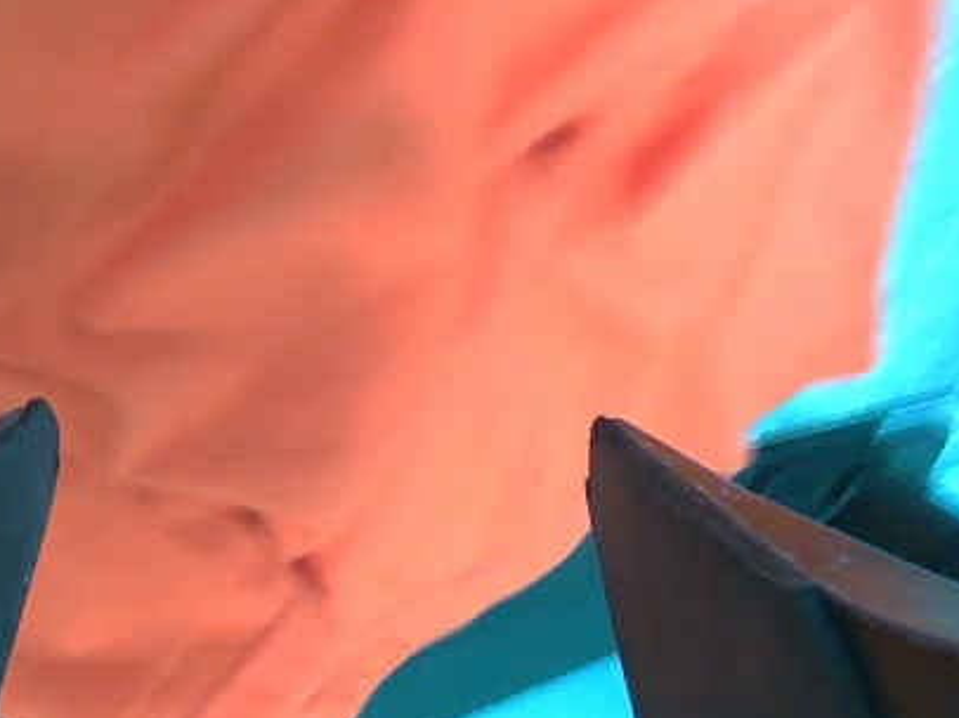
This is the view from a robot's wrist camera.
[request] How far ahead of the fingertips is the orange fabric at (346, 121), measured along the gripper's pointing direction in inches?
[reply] approximately 3.9 inches
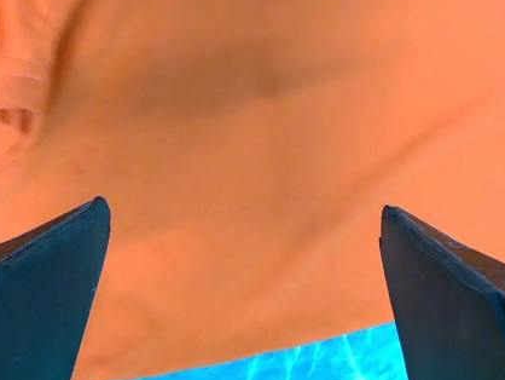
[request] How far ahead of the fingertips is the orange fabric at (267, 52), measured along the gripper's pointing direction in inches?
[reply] approximately 4.2 inches
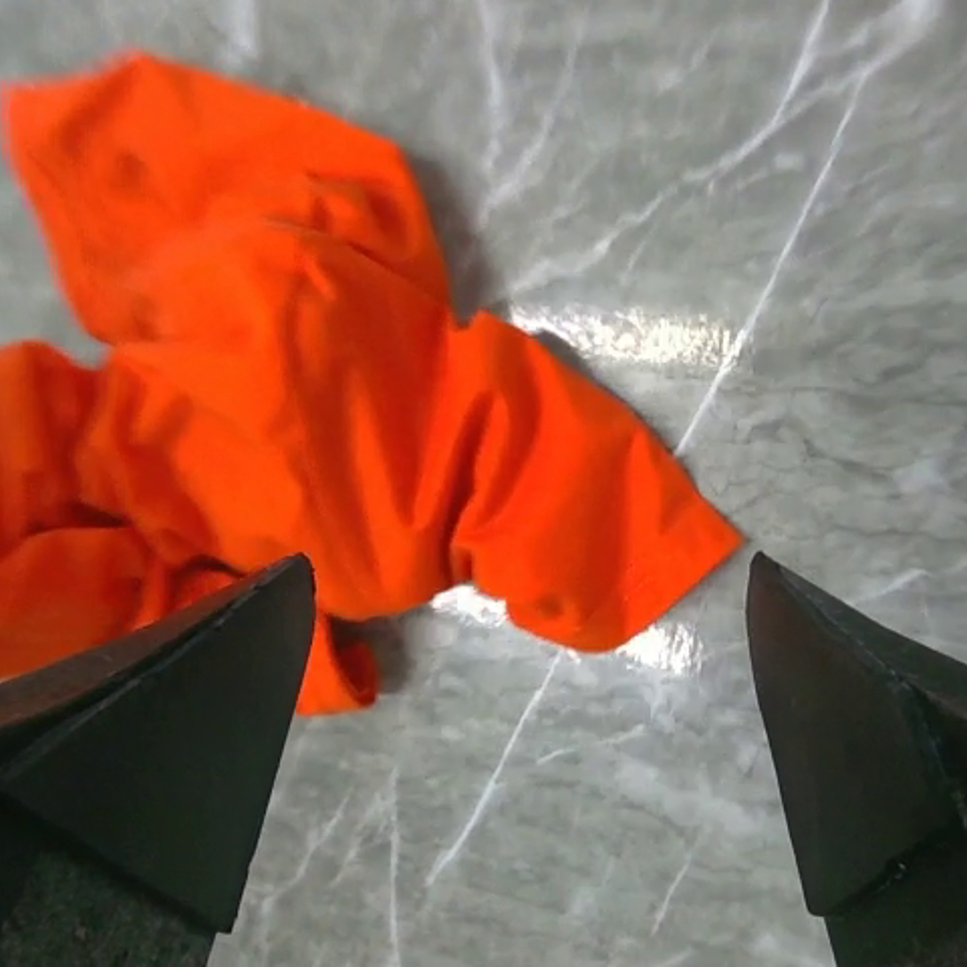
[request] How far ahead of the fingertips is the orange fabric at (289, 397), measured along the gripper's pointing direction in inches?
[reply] approximately 3.6 inches
